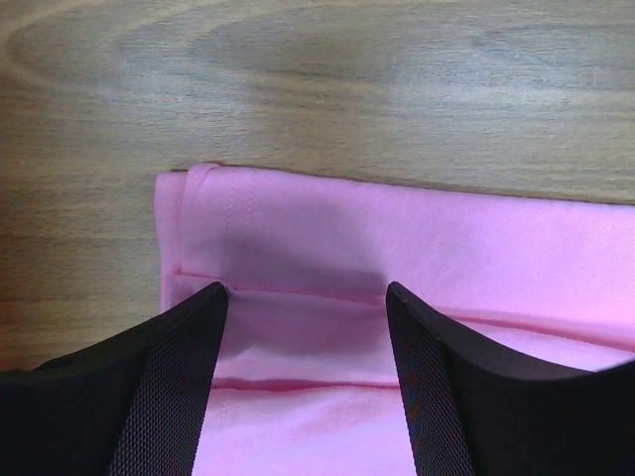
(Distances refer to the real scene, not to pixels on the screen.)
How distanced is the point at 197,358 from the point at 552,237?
0.463 ft

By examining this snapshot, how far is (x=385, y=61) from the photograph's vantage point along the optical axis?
0.432 feet

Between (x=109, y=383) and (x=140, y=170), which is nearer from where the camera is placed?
(x=109, y=383)

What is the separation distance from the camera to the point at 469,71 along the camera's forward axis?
5.30 inches

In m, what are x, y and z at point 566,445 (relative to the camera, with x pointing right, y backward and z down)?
(0.030, -0.046, 0.024)

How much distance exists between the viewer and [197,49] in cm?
12.7

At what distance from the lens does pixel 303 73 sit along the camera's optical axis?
131mm

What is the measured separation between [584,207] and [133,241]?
0.580 ft

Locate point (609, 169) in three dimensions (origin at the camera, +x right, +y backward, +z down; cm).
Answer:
(11.3, -14.9, -2.9)

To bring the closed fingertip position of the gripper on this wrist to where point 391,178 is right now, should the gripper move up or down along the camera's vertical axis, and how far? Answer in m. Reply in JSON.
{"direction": "up", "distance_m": 0.043}

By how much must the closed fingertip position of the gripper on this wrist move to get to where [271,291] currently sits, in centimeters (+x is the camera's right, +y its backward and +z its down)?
(-1.3, -0.7, 0.1)

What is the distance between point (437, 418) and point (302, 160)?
3.71 inches

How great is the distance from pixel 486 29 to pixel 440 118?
1.26 inches

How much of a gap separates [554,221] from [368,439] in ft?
0.412

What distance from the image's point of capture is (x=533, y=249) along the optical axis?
0.514 feet

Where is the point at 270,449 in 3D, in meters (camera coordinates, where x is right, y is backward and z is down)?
(-0.023, -0.177, 0.095)

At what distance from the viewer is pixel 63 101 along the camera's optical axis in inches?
5.09

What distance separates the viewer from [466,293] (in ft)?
0.530

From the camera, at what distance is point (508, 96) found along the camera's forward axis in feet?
0.453

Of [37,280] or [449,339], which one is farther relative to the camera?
[37,280]

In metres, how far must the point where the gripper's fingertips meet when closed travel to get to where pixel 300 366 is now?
0.036

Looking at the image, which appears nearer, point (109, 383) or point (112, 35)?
point (109, 383)

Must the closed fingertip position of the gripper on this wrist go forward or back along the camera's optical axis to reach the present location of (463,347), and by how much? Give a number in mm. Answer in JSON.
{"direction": "back", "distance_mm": 66}

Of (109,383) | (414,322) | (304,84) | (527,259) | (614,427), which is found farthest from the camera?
(527,259)

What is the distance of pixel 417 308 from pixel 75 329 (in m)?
0.137

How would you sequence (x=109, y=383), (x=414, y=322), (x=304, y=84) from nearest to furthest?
(x=109, y=383)
(x=414, y=322)
(x=304, y=84)

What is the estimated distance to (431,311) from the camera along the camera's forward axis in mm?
111
